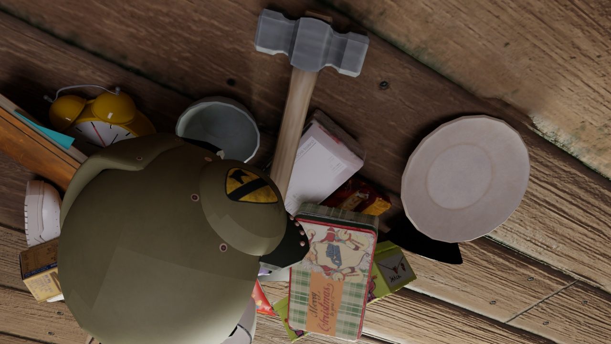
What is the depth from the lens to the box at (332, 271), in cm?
61.9
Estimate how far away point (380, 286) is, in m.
0.707
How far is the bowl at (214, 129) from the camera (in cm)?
57.0
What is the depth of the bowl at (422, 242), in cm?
68.7
